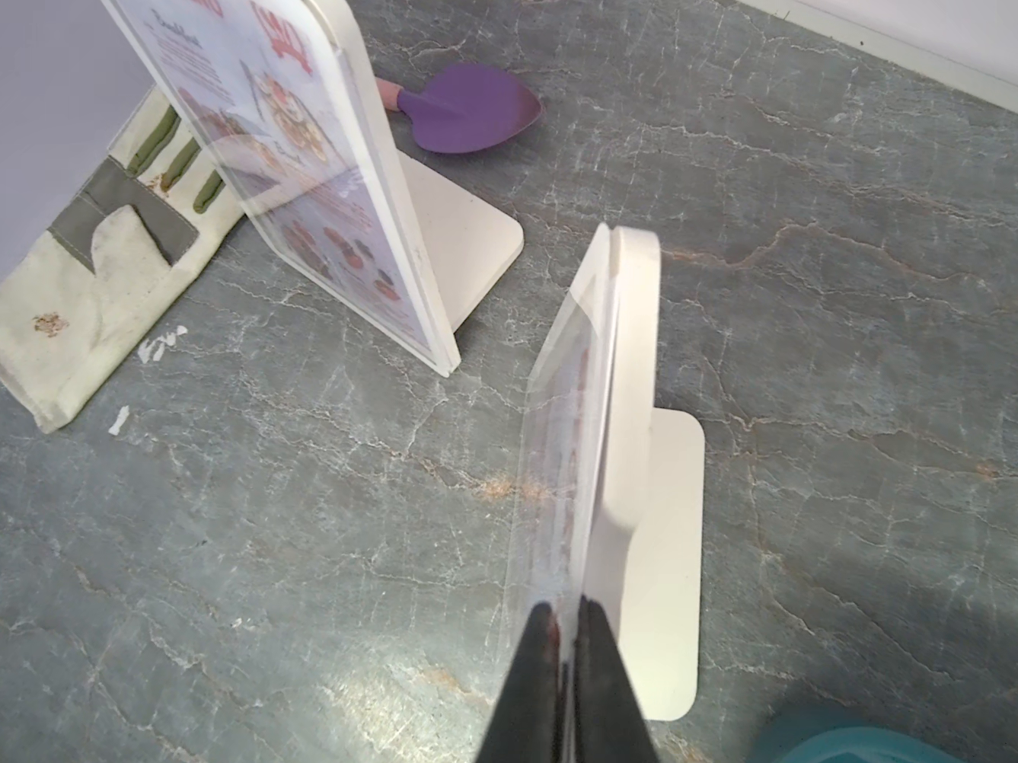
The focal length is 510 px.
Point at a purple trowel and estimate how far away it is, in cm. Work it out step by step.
Pixel: (473, 108)
Opposite edges: (410, 118), (533, 93)
Size in pixels = sqrt((533 - 410)^2 + (118 - 93)^2) = 126 px
Physical size: about 9.3 cm
Distance from the camera = focal length * physical size / size in pixels = 510 * 9.3 / 126 = 37.6 cm
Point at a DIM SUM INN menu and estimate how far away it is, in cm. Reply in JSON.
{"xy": [229, 39], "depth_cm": 17.9}
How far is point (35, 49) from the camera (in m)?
0.383
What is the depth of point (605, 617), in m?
0.086
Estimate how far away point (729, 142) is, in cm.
34.7
